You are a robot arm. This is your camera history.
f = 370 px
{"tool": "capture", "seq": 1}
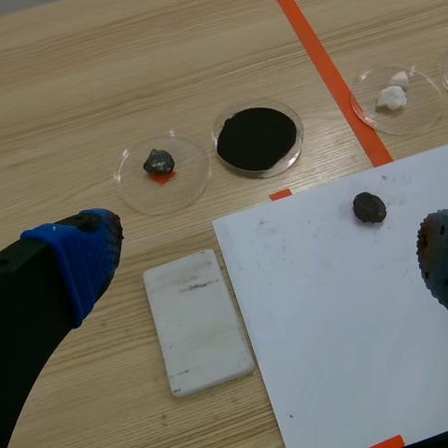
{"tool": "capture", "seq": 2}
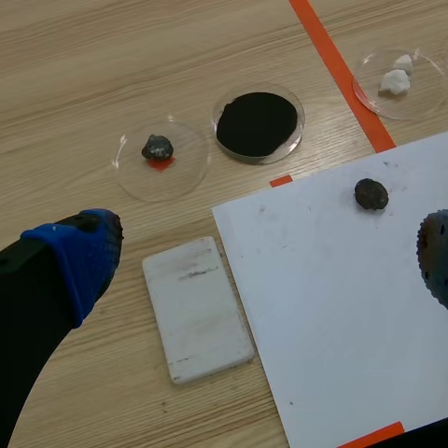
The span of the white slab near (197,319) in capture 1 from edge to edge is 0.063 m.
